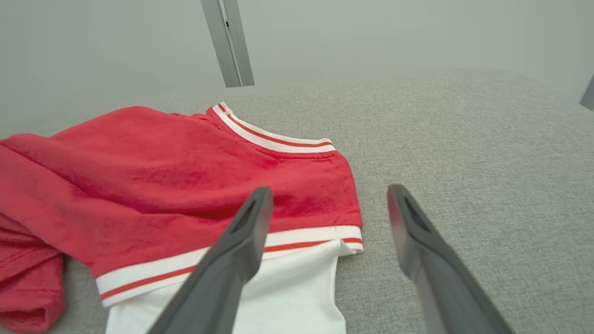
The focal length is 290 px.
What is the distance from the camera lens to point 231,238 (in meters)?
0.084

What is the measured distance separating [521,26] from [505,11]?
62 millimetres

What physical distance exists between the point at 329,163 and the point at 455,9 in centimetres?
65.7

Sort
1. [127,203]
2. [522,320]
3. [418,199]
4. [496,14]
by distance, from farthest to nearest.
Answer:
[496,14] > [418,199] > [127,203] > [522,320]

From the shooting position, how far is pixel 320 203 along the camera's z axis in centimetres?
20.5

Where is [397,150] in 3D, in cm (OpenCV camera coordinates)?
(9.8, -1.6, 27.3)

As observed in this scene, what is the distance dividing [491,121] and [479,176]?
0.350 feet

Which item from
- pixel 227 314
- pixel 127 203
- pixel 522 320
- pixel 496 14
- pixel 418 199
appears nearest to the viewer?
pixel 227 314

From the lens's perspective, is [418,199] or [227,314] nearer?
[227,314]

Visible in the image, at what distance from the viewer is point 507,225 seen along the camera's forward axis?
195 millimetres

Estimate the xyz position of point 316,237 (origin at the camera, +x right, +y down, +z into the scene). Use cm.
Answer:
(1.3, 4.7, 18.9)

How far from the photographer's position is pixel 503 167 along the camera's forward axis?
0.241m

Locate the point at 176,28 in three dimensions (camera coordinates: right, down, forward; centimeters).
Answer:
(-28.1, -32.4, 69.3)

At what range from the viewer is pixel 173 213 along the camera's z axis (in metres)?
0.197

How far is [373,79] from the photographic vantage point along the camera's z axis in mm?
428

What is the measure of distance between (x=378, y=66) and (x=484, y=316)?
75.5 cm

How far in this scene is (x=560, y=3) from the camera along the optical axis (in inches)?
24.59

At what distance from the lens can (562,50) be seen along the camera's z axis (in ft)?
2.264

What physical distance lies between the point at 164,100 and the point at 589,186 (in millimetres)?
497

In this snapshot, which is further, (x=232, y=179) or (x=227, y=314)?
(x=232, y=179)

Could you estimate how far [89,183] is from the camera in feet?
0.663

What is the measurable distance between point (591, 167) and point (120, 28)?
2.893 ft

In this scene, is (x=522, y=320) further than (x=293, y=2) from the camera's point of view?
No
